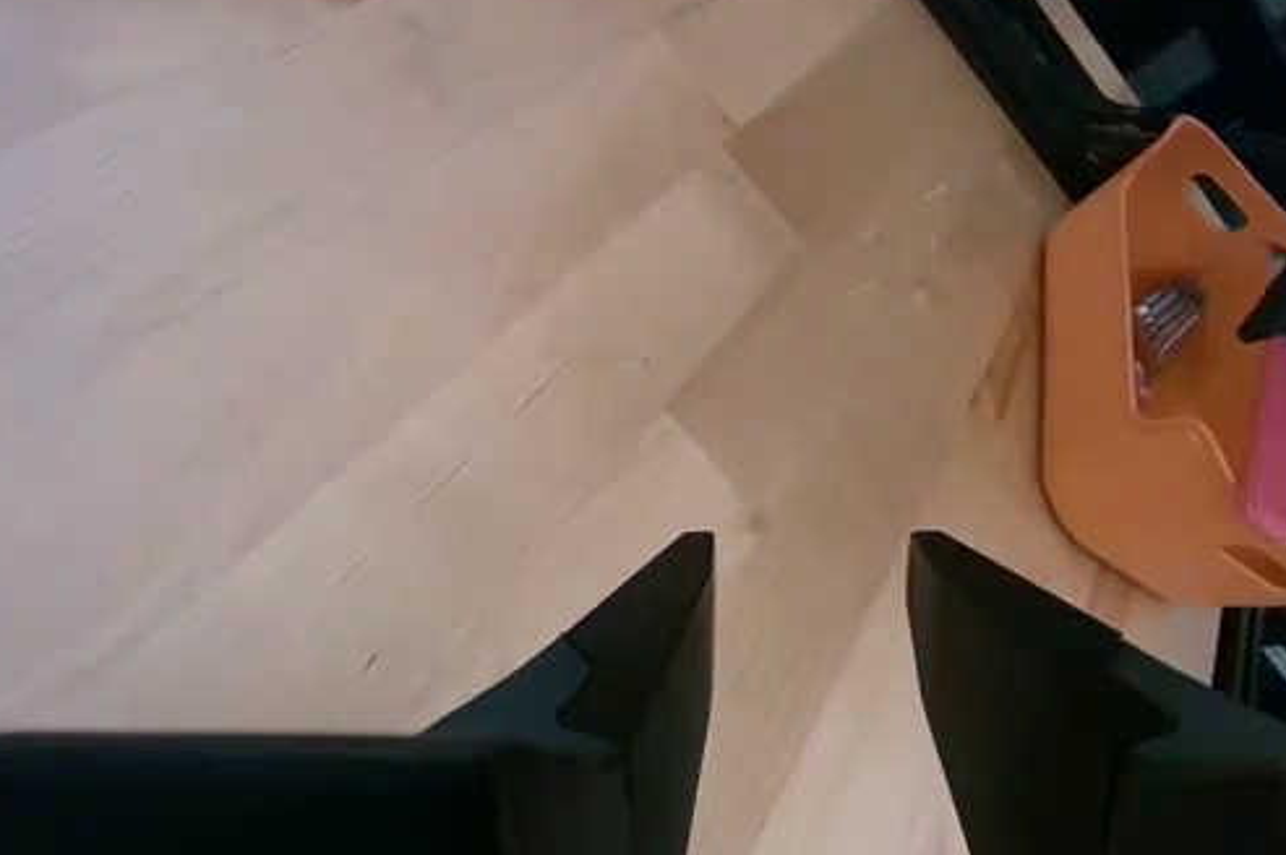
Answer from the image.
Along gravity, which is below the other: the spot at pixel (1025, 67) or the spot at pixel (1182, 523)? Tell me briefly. The spot at pixel (1025, 67) is lower.
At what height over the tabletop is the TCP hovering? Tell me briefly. The drop is 11.7 centimetres.
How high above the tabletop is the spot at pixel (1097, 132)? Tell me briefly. Its height is 2.7 centimetres.
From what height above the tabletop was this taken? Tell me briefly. It's 19.9 centimetres up.
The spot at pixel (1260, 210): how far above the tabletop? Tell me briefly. It's 7.4 centimetres up.
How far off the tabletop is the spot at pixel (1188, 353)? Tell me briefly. It's 1.5 centimetres up.
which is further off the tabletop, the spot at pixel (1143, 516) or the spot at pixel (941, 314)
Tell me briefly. The spot at pixel (1143, 516) is higher.
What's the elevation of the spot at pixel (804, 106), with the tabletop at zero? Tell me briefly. Its height is 0.0 centimetres.
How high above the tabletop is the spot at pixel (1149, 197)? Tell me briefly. It's 4.3 centimetres up.
